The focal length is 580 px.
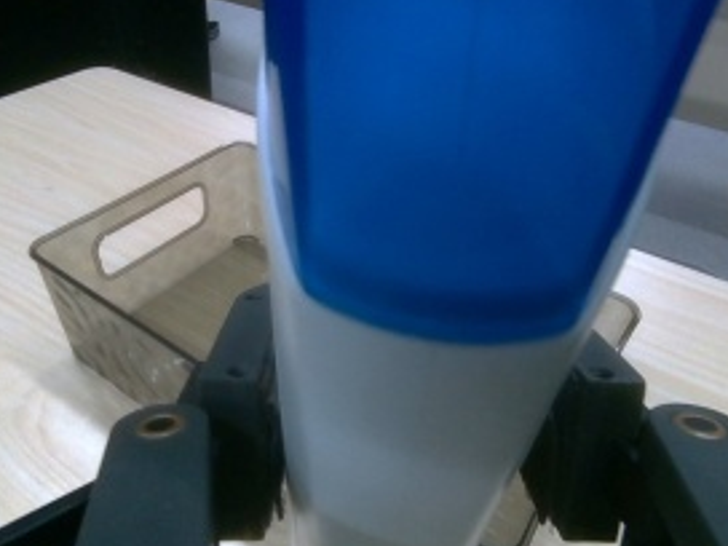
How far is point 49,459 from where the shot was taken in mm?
277

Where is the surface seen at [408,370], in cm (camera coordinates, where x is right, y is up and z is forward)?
(0.5, -1.0, 6.1)

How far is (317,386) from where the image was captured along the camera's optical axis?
6.5cm

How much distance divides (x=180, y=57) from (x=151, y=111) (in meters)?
0.867

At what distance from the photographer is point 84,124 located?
1.790 ft

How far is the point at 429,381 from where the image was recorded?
0.061 m

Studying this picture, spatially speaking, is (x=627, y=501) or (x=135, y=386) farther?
(x=135, y=386)

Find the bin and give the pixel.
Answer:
[135,298]

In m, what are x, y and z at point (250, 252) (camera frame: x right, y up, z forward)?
(-0.081, 0.014, 0.411)

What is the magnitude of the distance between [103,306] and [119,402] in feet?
0.252

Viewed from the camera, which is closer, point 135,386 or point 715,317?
point 135,386

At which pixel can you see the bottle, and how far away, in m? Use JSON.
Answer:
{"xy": [442, 234], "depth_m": 0.052}

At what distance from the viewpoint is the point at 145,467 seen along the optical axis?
0.061m

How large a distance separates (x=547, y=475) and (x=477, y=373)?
0.108ft

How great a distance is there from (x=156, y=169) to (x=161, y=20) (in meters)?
0.949

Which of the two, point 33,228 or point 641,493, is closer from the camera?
point 641,493

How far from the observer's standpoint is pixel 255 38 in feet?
8.747

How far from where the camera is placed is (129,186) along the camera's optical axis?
47.1cm

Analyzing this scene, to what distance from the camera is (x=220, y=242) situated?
404 millimetres
